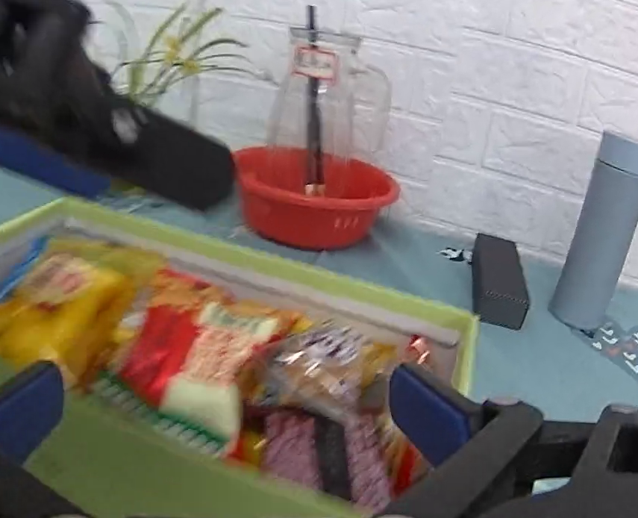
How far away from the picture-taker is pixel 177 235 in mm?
329

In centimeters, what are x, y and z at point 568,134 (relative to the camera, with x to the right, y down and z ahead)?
(28.4, -13.4, 56.9)

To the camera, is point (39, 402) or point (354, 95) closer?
point (39, 402)

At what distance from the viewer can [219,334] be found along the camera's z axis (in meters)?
0.249

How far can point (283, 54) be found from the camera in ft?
2.084

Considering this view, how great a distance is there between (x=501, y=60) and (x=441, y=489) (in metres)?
0.582

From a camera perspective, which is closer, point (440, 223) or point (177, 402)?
point (177, 402)

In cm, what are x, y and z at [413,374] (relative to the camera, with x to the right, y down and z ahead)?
(2.2, 2.7, 12.7)

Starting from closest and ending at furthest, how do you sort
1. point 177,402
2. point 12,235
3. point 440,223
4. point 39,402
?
point 39,402 < point 177,402 < point 12,235 < point 440,223

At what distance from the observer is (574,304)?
0.492m

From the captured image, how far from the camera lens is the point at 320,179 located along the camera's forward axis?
1.941ft

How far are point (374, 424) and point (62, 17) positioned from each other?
20.2 cm

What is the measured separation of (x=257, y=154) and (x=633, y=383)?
1.489 feet

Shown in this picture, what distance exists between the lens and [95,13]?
681 millimetres

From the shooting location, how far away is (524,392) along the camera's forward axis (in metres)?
0.392

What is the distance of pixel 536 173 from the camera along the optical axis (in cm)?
59.8

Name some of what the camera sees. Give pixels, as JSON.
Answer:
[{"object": "teal counter", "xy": [591, 409]}]

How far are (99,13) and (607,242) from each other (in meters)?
0.692
